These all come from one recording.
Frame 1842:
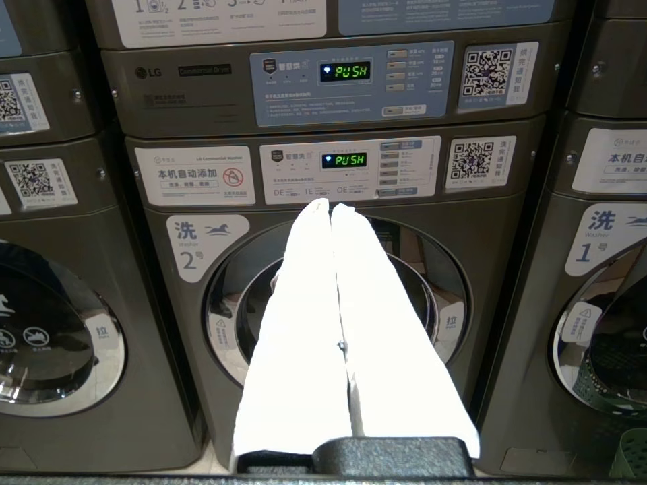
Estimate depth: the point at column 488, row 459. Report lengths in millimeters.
About 1192 millimetres.
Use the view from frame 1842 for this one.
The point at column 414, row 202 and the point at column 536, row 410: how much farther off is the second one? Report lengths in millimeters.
About 302 millimetres.
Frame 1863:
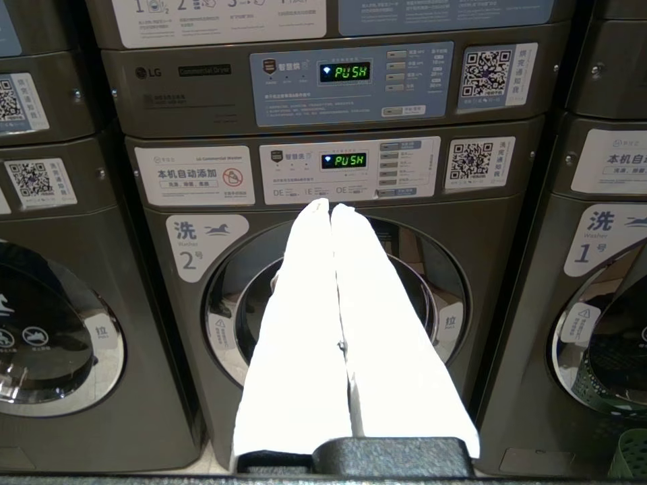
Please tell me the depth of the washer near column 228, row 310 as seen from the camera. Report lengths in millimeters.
About 889 millimetres.
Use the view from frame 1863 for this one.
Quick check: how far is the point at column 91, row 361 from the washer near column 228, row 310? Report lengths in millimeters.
About 374 millimetres.
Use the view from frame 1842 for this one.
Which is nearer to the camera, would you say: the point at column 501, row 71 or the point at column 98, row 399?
The point at column 501, row 71.
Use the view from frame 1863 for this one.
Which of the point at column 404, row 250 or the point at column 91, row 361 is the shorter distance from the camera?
The point at column 404, row 250.
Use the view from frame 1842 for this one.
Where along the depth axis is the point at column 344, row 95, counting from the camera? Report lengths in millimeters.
About 652 millimetres.
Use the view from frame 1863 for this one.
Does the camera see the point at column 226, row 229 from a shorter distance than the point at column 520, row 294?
Yes.
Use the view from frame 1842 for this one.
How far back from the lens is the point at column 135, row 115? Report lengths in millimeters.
About 664 millimetres.
